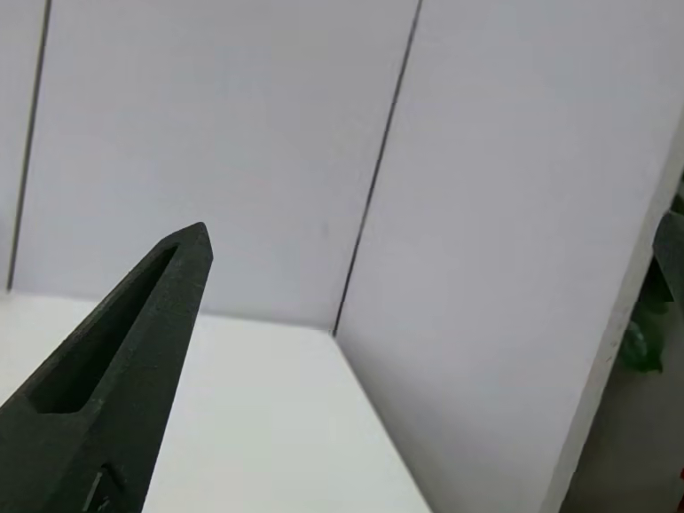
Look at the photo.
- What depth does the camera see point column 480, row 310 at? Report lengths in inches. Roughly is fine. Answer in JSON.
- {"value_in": 22}
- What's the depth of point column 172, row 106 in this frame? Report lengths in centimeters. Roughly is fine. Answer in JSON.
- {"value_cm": 68}
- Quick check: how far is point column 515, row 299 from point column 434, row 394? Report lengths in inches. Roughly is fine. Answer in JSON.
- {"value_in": 6}
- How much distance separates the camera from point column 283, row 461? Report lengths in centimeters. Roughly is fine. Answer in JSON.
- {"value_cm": 50}
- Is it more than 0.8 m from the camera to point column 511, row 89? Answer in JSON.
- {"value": false}
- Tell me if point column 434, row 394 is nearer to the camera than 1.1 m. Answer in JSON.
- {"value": true}
